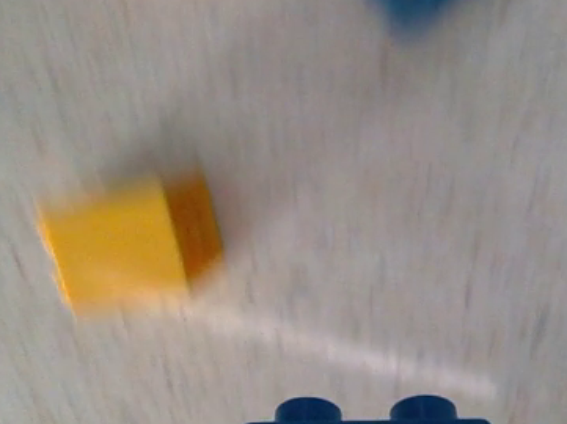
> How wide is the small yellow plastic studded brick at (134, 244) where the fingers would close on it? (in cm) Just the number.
3.1
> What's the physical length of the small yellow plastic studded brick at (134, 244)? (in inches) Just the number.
1.9
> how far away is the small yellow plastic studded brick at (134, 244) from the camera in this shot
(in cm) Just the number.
17.2
